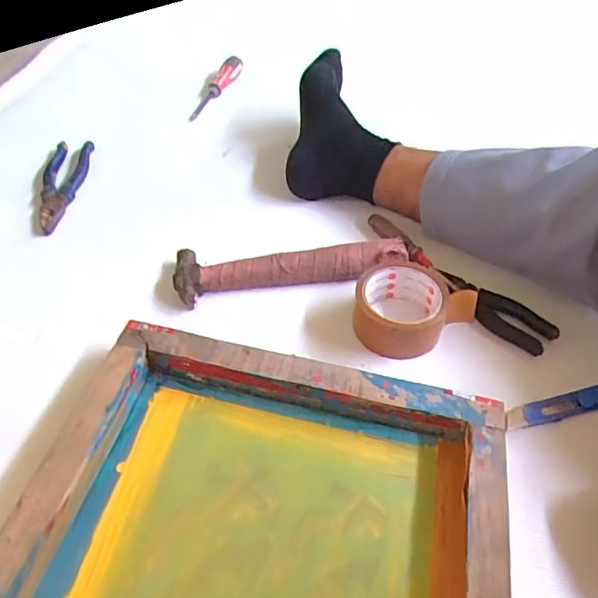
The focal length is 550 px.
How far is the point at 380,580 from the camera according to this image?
15.97 inches

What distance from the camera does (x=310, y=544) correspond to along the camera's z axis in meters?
0.42

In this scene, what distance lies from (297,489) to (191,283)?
9.76 inches

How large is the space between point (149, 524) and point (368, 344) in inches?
10.12

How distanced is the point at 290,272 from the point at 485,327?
0.22m

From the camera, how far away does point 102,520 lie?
436mm

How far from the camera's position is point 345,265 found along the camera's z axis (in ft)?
1.99

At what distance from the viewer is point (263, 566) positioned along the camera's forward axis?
1.349 feet

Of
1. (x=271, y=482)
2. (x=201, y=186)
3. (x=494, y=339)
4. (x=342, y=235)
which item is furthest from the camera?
(x=201, y=186)

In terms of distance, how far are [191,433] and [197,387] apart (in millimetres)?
54

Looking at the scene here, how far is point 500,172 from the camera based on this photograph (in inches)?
22.25

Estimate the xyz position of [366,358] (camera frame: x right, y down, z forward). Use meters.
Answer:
(0.071, 0.062, 0.574)

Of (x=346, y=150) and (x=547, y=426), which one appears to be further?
(x=346, y=150)

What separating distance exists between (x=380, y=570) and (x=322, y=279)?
1.003 ft

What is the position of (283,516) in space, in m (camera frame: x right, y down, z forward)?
(-0.013, 0.175, 0.440)

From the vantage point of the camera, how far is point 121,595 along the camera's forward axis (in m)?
0.39

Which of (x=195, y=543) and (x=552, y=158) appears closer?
(x=195, y=543)

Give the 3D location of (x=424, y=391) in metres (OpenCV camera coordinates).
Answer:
(0.112, 0.083, 0.490)

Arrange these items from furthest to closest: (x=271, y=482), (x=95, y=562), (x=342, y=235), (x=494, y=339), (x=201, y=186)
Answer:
(x=201, y=186) → (x=342, y=235) → (x=494, y=339) → (x=271, y=482) → (x=95, y=562)

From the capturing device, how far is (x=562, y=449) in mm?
487

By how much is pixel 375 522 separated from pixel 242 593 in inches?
4.55

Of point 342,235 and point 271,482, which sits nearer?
point 271,482

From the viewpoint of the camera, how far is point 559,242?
552 mm
